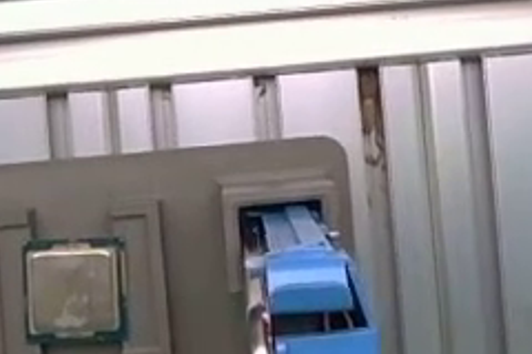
How wide should I open the fingers to get around the processor chip @ (72, 275)? Answer in cm. Reply in plain English.
I'd put it at 3.4 cm.
What's the camera's distance to the processor chip @ (72, 275)? Answer in cm. Reply in plain English.
Depth: 31.3 cm.
